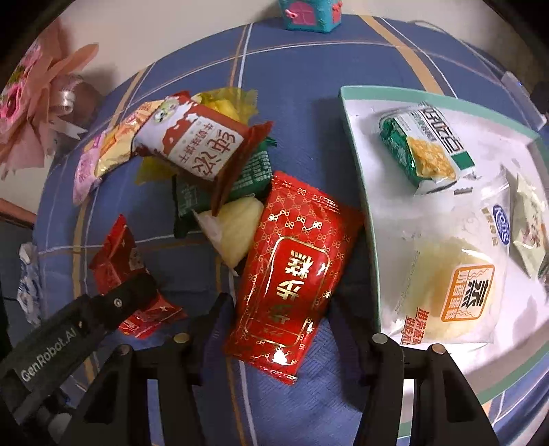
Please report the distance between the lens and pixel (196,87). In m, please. It's about 0.183 meters away.
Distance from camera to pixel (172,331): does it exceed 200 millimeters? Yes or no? no
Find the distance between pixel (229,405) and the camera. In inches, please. Around 4.5 inches.
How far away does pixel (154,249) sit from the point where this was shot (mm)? About 151 millimeters.
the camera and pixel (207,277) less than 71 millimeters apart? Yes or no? no
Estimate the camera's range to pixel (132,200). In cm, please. Estimated at 16.8 centimeters.
